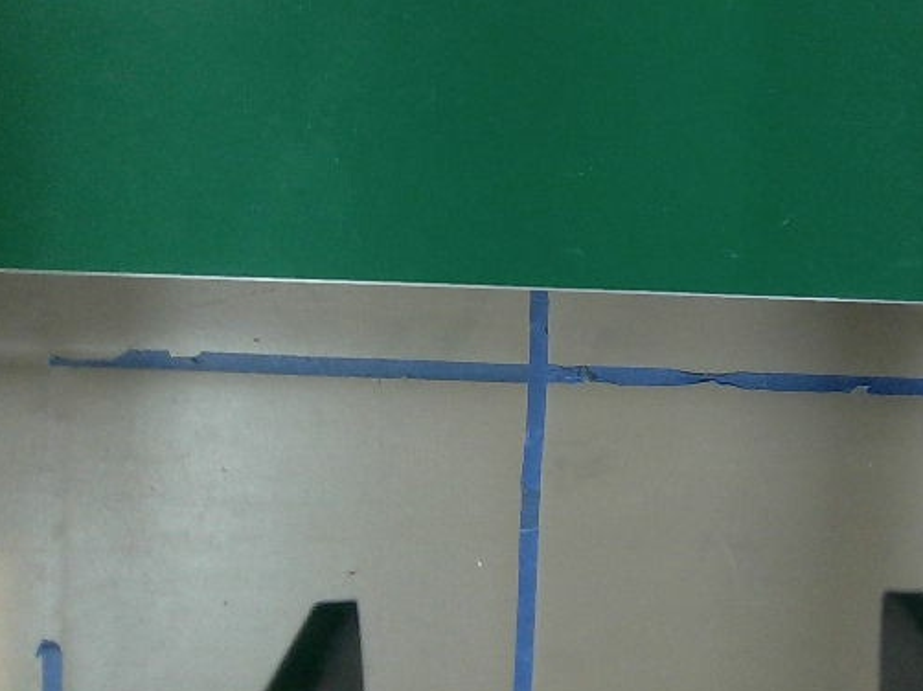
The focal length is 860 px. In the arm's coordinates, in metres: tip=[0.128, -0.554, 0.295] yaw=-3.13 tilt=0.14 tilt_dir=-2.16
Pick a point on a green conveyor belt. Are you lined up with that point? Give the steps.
Green conveyor belt: pixel (548, 105)
Going straight down, the gripper lands at: (532, 417)
Error right in the picture ≈ 0.006 m
Error up in the picture ≈ 0.148 m
Picture right, in the arm's axes = (cos(yaw), sin(yaw)) = (cos(-3.13), sin(-3.13)) = (-1.000, -0.012)
Picture up, in the arm's axes = (-sin(yaw), cos(yaw)) = (0.012, -1.000)
Move = error right × picture right + error up × picture up = 0.006 × (-1.000, -0.012) + 0.148 × (0.012, -1.000) = (-0.004, -0.148) m
Goal = tip + move = (0.128, -0.554) + (-0.004, -0.148) = (0.124, -0.702) m
Length of the move = √((-0.004)² + (-0.148)²) = 0.148 m
Lined up (within 0.02 m)? 0.148 ≥ 0.02, so no
